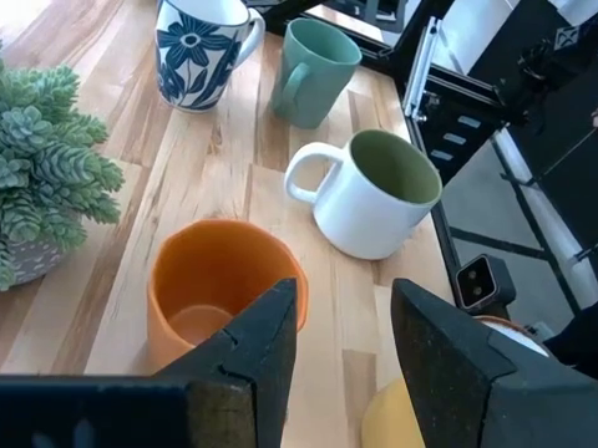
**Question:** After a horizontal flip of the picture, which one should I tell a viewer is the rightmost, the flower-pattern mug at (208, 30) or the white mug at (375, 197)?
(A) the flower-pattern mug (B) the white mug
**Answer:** A

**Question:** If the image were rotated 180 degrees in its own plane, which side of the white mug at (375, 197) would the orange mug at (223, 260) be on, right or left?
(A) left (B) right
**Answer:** B

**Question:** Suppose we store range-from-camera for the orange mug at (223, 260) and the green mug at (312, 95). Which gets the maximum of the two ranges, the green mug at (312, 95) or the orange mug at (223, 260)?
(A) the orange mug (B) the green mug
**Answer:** B

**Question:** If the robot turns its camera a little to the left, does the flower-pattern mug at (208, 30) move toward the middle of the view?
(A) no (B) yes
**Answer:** B

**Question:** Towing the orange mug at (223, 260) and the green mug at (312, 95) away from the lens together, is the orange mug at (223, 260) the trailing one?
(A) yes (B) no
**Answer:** A

